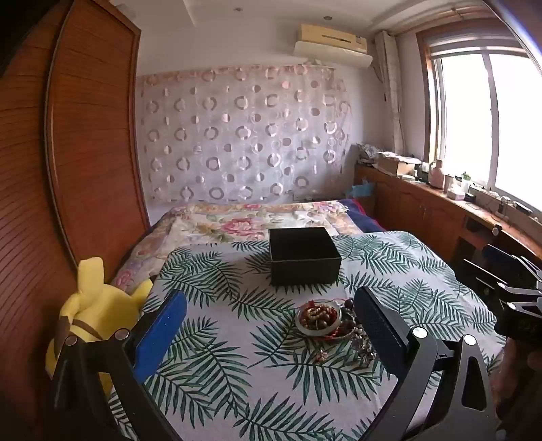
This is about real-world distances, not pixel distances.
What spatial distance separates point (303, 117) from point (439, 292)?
2.096 metres

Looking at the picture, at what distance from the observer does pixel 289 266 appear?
353 mm

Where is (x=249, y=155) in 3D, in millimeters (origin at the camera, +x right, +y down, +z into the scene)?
(-222, -784, 2057)

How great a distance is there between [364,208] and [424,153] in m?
0.892

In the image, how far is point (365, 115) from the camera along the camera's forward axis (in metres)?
1.987

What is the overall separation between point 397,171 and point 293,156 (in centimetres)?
108.4

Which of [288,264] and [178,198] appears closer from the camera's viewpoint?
[288,264]

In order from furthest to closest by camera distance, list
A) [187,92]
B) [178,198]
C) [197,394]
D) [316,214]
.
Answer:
1. [178,198]
2. [187,92]
3. [316,214]
4. [197,394]

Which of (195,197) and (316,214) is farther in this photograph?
(195,197)

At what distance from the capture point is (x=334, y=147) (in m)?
2.106

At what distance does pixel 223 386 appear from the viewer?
201mm

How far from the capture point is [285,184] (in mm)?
2247

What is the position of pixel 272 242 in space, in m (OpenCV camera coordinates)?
(0.003, 0.024, 0.462)

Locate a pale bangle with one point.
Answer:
(317, 319)

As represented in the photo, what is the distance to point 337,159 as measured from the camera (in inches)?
85.55

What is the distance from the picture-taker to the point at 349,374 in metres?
0.210

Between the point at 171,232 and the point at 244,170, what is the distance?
1247 mm

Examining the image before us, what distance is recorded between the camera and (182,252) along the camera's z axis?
1.581 feet
